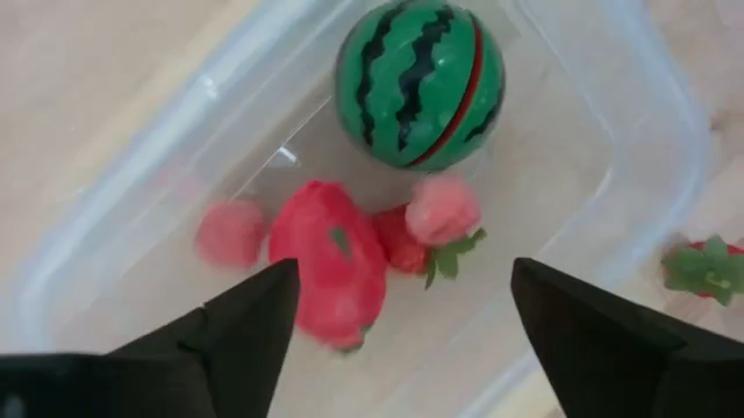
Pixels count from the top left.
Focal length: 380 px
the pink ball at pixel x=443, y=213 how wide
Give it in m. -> Just about 0.028 m.
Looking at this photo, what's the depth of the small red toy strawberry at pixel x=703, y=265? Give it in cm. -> I'd estimate 20.4 cm.
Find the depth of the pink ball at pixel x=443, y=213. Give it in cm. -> The depth is 14.4 cm.
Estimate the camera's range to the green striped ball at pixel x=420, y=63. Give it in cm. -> About 11.4 cm.
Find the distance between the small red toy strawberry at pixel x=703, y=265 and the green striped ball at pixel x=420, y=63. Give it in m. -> Roughly 0.203 m in a straight line.
